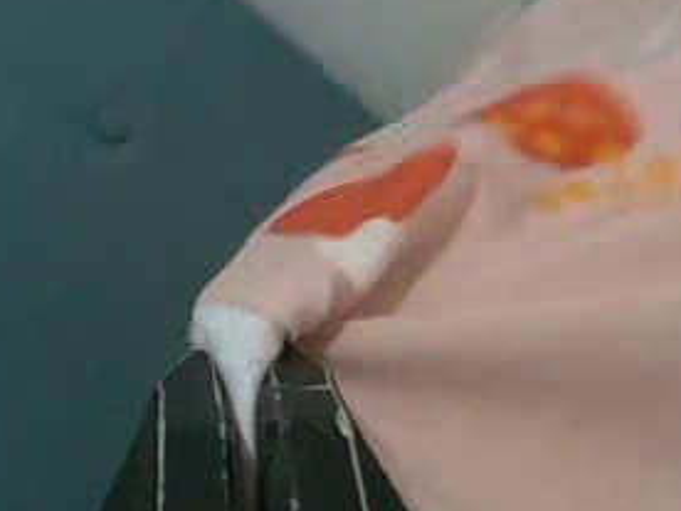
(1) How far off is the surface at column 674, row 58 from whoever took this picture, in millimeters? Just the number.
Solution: 179
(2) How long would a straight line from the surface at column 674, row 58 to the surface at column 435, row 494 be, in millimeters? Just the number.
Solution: 108
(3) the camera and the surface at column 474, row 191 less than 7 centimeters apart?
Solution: nope
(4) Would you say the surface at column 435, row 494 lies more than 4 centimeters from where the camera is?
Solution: yep
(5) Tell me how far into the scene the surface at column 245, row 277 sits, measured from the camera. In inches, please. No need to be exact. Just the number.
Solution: 4
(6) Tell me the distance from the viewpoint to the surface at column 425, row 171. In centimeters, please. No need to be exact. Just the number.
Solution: 13
